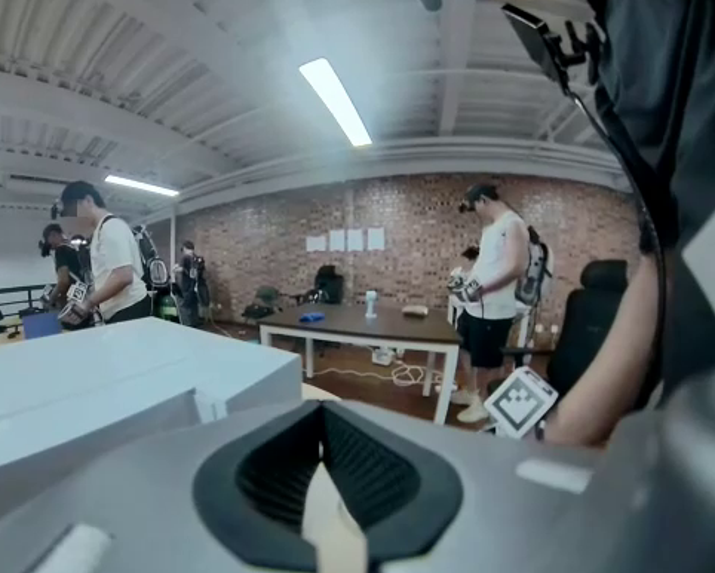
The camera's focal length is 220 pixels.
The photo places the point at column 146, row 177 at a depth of 2.71 metres.
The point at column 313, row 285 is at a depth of 3.24 metres.
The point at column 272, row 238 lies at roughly 3.34 metres from the camera.
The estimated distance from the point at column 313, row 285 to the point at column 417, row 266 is 1.48 metres.
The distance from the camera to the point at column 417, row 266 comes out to 2.93 metres.
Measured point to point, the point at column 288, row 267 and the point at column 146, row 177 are 3.26 metres apart.
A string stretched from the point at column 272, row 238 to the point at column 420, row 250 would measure 2.23 metres.
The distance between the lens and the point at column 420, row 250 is 2.91 metres.
